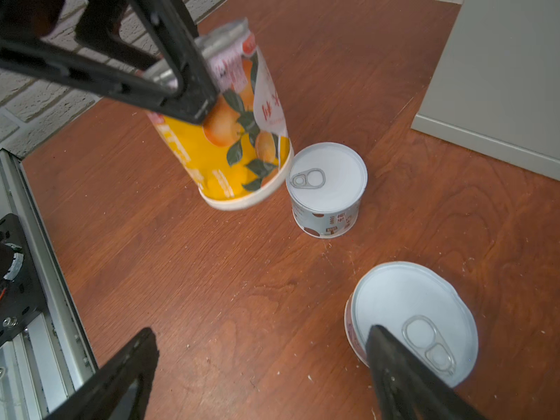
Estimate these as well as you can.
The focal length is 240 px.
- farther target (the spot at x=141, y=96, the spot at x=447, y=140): spot at x=447, y=140
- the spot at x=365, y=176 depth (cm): 22.1
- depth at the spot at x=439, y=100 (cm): 26.8
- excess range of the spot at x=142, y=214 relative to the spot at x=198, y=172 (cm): 20.2
